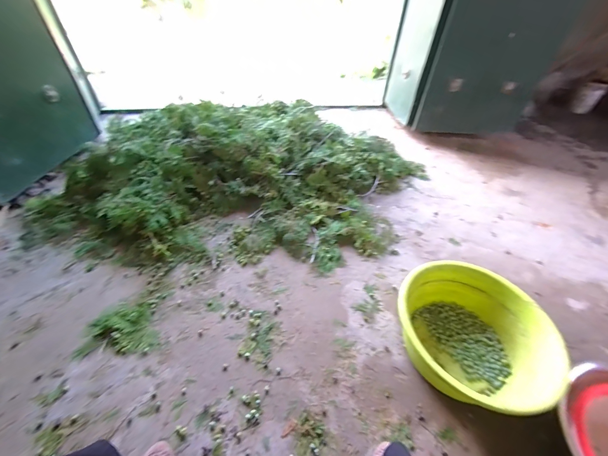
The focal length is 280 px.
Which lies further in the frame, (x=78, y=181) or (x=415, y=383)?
(x=78, y=181)

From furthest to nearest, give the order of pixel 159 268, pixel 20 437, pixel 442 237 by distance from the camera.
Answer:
pixel 442 237
pixel 159 268
pixel 20 437

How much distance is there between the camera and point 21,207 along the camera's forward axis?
1.350 metres

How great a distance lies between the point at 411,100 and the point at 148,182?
1740 mm

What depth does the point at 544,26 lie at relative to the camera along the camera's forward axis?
5.122 feet

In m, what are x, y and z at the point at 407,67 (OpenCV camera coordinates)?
(0.707, -1.102, 1.913)

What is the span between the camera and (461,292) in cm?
101.9

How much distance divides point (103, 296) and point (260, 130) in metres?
1.078

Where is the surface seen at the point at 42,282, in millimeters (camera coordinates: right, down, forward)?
(-1035, 215, 1102)

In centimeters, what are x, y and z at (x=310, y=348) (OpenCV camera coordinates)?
(2.3, 40.4, 93.8)

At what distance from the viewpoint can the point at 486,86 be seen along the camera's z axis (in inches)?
70.42

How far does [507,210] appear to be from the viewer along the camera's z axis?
4.951 feet

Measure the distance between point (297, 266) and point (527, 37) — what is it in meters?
1.854

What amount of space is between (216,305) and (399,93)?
188.9 cm

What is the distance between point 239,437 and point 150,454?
215 millimetres

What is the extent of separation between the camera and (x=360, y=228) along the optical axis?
50.28 inches

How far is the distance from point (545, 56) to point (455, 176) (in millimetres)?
860

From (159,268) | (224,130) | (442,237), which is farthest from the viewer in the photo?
(224,130)

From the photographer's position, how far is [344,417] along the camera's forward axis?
80.2 centimetres

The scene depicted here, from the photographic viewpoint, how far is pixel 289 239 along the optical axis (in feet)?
3.971

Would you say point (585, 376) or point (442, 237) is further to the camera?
point (442, 237)

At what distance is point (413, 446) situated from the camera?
757 mm

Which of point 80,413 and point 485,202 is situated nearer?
point 80,413
